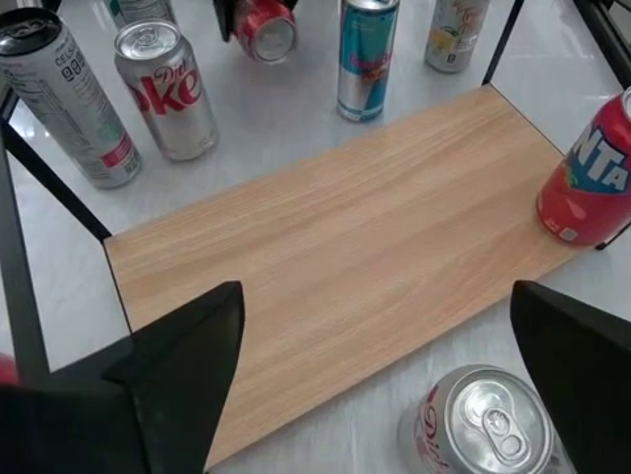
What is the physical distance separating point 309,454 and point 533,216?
267 millimetres

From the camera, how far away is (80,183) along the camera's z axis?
43.4cm

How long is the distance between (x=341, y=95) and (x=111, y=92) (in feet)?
0.87

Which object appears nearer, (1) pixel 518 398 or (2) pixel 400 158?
(1) pixel 518 398

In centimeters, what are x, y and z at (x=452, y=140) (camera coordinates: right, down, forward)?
(13.3, -9.4, 40.3)

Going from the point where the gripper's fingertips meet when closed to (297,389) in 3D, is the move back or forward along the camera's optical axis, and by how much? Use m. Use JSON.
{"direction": "forward", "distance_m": 0.184}

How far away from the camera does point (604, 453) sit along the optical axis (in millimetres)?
72

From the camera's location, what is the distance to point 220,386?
91 mm

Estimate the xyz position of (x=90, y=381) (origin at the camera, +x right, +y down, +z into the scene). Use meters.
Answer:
(-0.032, 0.020, 0.062)

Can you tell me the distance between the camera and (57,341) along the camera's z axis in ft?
1.18

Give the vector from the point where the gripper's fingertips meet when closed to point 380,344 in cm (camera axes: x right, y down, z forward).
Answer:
(3.1, 5.9, 19.8)

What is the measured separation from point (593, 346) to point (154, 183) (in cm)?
42.3

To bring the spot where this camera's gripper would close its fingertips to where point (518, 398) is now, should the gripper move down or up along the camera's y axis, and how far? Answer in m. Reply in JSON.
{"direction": "down", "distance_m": 0.065}

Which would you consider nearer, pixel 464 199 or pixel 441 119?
pixel 464 199

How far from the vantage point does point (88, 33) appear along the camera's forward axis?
0.56 metres

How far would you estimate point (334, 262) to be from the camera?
341mm

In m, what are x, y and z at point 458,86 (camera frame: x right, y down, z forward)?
(0.172, -0.181, 0.500)

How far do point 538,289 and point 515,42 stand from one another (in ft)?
1.85

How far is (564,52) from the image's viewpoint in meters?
0.53

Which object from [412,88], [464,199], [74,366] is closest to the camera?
[74,366]

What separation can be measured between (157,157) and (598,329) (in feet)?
1.46

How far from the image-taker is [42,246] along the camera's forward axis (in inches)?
15.84

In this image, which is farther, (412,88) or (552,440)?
(412,88)

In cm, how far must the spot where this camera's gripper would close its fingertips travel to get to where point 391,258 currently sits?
23.8

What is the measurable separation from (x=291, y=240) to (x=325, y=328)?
0.263ft

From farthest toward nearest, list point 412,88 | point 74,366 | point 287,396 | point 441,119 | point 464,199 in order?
point 412,88, point 441,119, point 464,199, point 287,396, point 74,366

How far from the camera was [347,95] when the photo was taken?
0.44 meters
